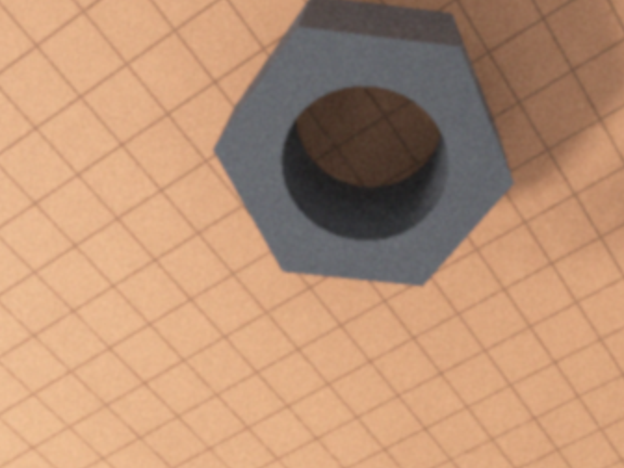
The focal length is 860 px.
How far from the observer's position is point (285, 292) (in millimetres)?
161

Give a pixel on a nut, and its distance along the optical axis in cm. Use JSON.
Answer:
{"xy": [335, 208], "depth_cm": 13.9}

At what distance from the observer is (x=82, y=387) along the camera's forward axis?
0.576 ft

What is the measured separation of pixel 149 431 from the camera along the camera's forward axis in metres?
0.179

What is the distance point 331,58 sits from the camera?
119 millimetres

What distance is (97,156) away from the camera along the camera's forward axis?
0.152 meters

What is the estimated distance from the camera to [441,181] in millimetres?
131

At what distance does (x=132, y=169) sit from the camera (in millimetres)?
153

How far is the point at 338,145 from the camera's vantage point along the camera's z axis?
5.79 inches
